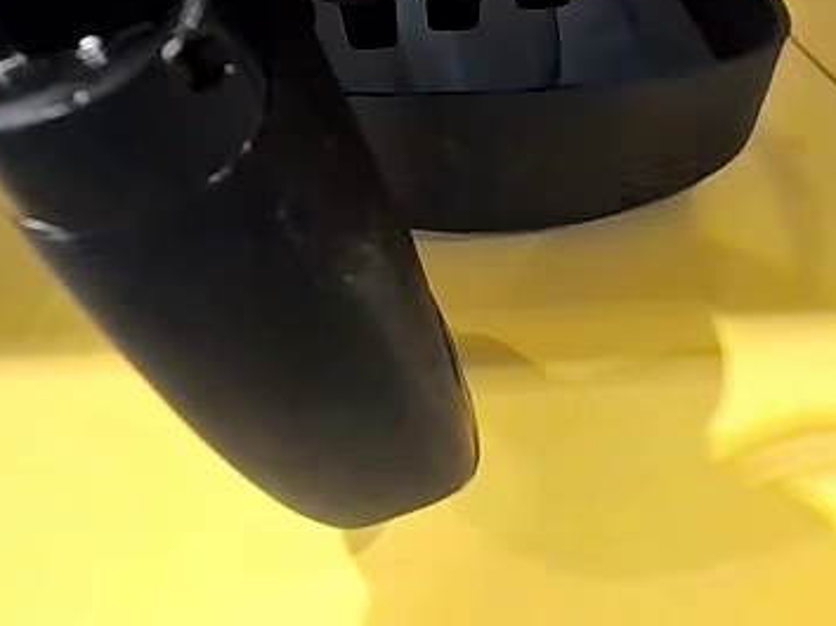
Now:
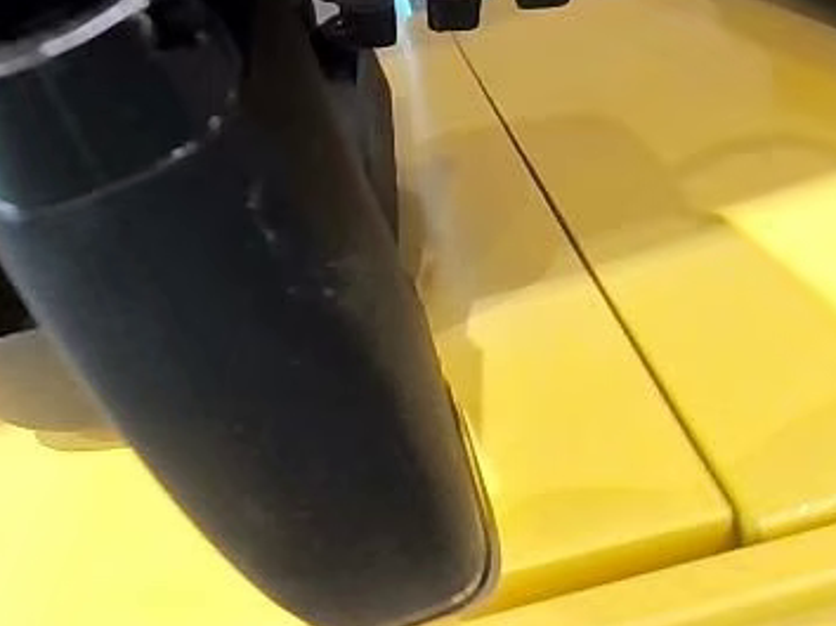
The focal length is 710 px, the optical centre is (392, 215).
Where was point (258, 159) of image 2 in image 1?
on the gripper
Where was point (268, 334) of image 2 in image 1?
on the gripper
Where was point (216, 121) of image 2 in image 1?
on the gripper
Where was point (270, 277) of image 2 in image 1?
on the gripper
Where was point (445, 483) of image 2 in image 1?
on the gripper
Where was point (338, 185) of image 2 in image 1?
on the gripper
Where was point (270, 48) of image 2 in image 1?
on the gripper
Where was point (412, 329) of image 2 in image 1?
on the gripper
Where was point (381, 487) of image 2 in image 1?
on the gripper
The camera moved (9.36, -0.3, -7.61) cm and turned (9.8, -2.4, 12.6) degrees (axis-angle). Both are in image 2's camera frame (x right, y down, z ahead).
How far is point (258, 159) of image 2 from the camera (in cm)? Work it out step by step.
Same point in image 1: it moves with the camera, so can't triangulate
Depth by eye ≈ 6.1 cm
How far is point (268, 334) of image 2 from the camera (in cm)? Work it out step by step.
Same point in image 1: it moves with the camera, so can't triangulate
Depth by eye ≈ 6.3 cm
